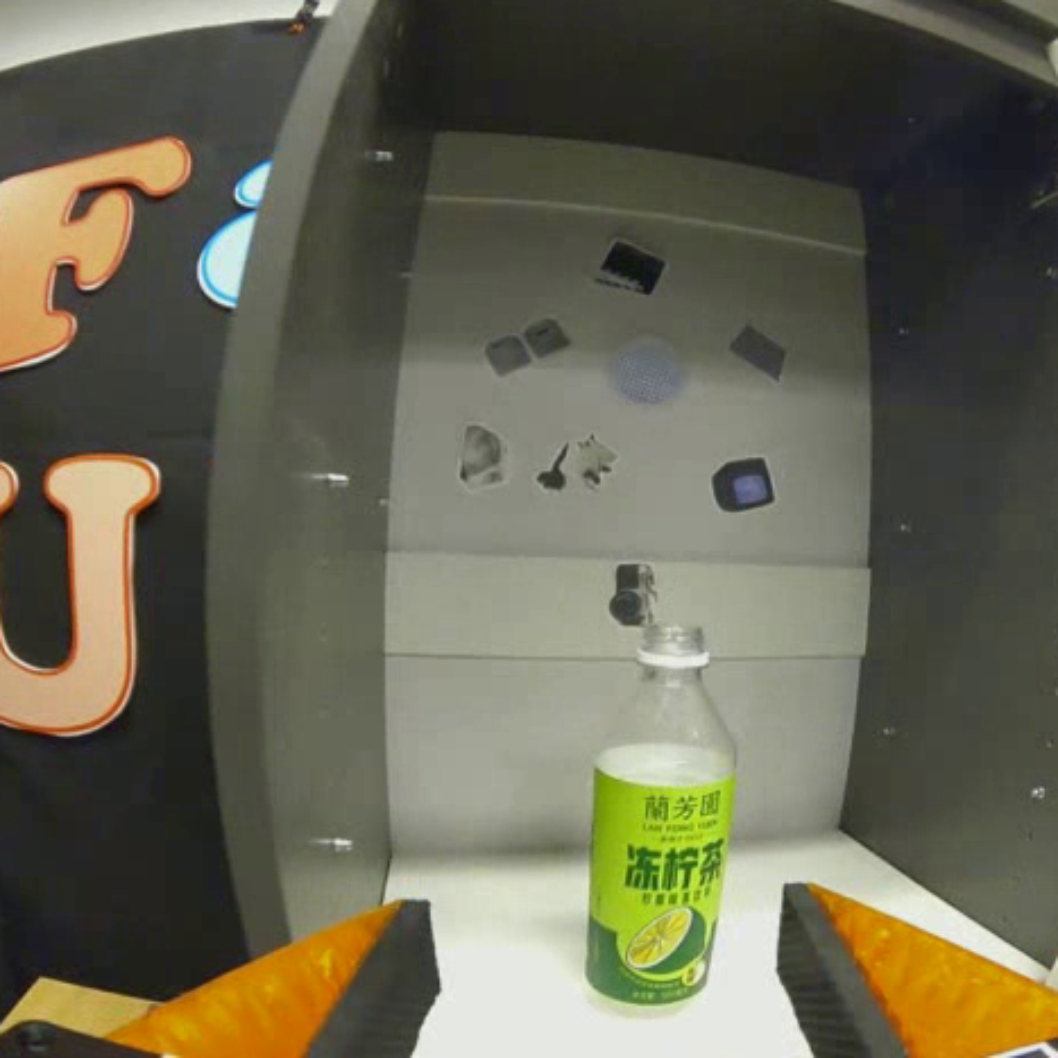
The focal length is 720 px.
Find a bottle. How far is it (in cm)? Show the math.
Pixel: (664, 764)
Edge pixels: (591, 810), (729, 819)
Apparent size = √((729 - 591)² + (819 - 810)²) = 138 px
Physical size ≈ 1.6 cm
Distance from the camera = focal length × physical size / apparent size = 720 × 1.6 / 138 = 8.3 cm
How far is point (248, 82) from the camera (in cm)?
16.2
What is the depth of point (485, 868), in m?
0.131
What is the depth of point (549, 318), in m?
0.138
